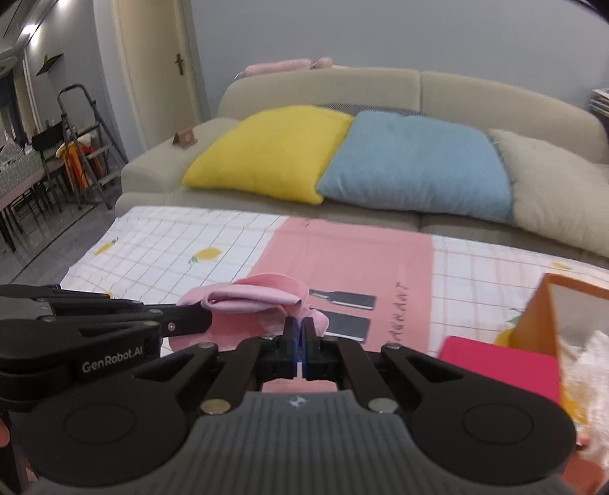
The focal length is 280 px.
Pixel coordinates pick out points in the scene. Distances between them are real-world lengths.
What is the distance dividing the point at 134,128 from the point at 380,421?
2703mm

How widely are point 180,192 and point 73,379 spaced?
2.801 feet

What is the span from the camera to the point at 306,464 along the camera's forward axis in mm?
40

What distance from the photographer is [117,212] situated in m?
0.91

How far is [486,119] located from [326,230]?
3.030 feet

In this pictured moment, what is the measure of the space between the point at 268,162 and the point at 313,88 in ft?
2.42

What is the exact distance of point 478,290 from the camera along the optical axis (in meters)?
0.38

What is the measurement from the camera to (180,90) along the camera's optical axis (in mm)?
2411

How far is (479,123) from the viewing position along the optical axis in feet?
2.91

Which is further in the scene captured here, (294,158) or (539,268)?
(294,158)

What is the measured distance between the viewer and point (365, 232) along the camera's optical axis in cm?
52.0

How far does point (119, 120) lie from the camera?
5.976ft

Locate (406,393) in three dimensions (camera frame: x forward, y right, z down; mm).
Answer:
(67, 28, 36)

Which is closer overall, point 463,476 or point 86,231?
point 463,476

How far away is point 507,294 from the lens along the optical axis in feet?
1.18

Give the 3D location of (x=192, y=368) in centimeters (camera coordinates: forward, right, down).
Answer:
(7.3, -3.1, 3.1)

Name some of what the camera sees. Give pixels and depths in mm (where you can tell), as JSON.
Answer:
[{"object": "orange box", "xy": [548, 308]}, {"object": "cloth", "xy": [251, 295], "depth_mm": 142}, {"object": "red box", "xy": [499, 366], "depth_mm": 171}]

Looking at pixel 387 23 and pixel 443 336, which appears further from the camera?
pixel 387 23
